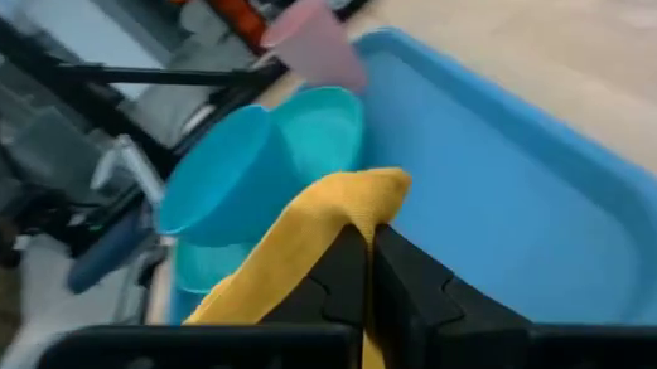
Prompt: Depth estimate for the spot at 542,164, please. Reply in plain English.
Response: Estimated at 24.6 cm.

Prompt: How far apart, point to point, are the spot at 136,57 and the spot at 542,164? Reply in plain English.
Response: ~517.6 cm

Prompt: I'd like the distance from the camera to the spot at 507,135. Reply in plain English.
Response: 27.4 cm from the camera.

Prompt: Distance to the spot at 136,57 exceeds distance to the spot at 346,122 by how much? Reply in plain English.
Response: The spot at 136,57 is farther by 421.2 cm.

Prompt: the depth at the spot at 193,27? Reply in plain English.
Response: It's 248.8 cm away.

